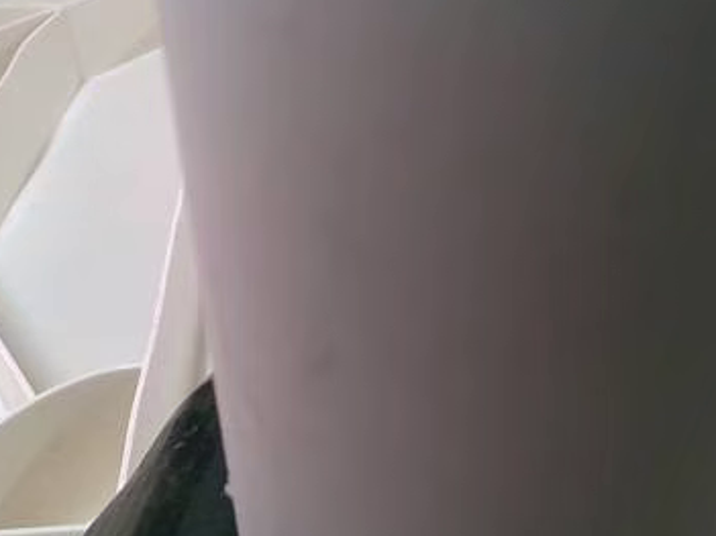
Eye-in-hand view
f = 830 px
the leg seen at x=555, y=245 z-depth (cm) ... 4.7
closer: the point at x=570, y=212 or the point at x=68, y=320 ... point at x=570, y=212
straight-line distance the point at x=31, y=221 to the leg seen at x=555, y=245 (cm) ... 23.3
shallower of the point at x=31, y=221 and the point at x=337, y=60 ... point at x=337, y=60
